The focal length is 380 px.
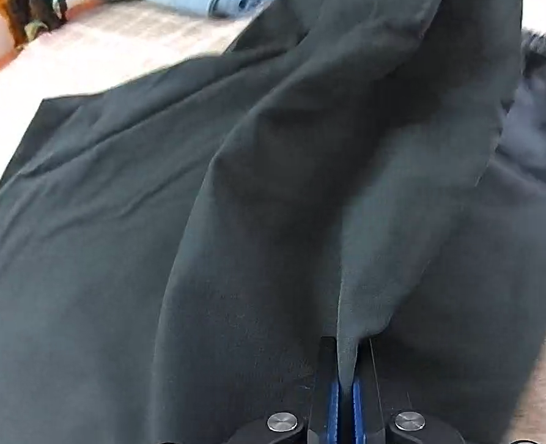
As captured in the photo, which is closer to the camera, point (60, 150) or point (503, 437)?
point (503, 437)

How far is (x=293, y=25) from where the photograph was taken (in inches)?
9.66

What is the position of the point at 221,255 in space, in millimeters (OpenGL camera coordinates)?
(-20, -13, -145)

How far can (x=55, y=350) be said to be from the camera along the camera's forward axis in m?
0.15

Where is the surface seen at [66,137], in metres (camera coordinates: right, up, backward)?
(-0.146, 0.059, -0.230)

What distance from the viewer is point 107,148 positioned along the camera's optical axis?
0.21m

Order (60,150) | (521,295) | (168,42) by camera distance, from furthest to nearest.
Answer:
(168,42) > (60,150) > (521,295)

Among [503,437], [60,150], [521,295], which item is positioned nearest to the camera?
[503,437]

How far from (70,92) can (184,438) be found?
30.7 cm

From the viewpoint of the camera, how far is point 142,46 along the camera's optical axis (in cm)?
31.8

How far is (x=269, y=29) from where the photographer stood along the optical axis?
249 millimetres

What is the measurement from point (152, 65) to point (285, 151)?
209 mm

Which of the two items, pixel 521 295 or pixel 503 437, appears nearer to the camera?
pixel 503 437

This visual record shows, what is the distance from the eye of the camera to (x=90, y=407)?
13.8cm

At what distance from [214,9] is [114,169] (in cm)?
18.9

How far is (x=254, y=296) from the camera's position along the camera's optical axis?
0.463 feet

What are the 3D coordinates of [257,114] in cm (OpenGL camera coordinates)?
(-0.8, 4.7, -16.0)

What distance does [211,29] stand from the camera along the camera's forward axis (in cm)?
31.6

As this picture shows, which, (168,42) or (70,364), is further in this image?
(168,42)

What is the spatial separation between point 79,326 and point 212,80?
16.4 cm

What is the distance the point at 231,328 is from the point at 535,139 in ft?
0.63

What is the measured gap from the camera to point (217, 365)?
13.1 cm

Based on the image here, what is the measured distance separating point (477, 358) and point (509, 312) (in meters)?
0.03
